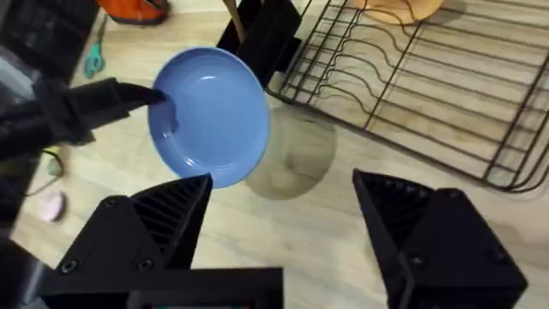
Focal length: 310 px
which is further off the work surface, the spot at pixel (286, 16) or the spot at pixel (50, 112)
Of the spot at pixel (286, 16) and the spot at pixel (50, 112), the spot at pixel (50, 112) is higher.
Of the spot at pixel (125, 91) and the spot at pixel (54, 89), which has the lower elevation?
Of the spot at pixel (125, 91) and the spot at pixel (54, 89), the spot at pixel (125, 91) is lower.
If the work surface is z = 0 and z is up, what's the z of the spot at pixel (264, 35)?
Measured up from the work surface, the spot at pixel (264, 35) is at 100 millimetres.
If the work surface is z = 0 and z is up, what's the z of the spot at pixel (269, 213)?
The spot at pixel (269, 213) is 0 millimetres above the work surface.
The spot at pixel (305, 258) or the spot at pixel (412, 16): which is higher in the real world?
The one that's higher is the spot at pixel (412, 16).
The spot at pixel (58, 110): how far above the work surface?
The spot at pixel (58, 110) is 309 millimetres above the work surface.
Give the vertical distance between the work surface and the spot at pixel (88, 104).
The spot at pixel (88, 104) is 287 millimetres above the work surface.
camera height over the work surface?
The lens's height over the work surface is 473 millimetres.
